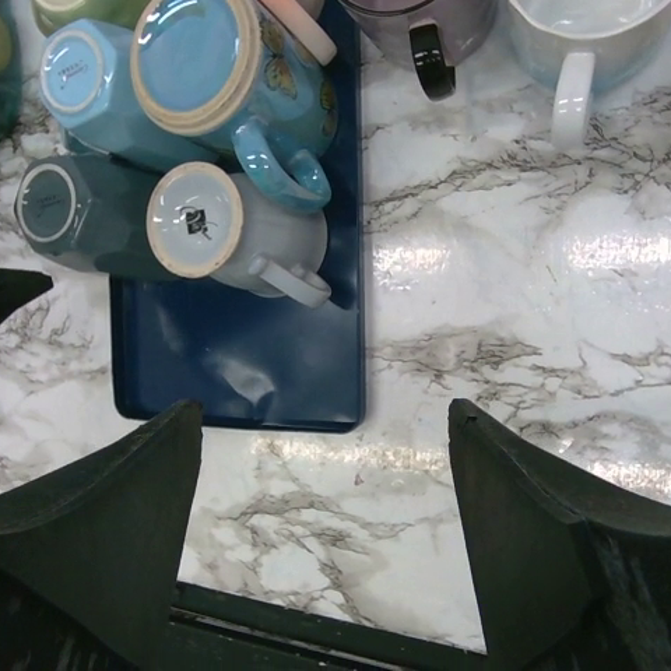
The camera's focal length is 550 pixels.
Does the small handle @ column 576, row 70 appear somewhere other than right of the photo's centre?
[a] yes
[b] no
b
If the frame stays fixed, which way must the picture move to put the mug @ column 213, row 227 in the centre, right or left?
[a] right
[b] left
a
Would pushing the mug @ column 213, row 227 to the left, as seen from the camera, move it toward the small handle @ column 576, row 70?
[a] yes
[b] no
b
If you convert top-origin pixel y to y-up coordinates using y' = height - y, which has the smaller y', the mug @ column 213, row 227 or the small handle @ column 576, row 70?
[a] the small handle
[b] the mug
b
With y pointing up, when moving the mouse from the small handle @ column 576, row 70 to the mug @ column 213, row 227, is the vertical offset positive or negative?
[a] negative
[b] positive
a
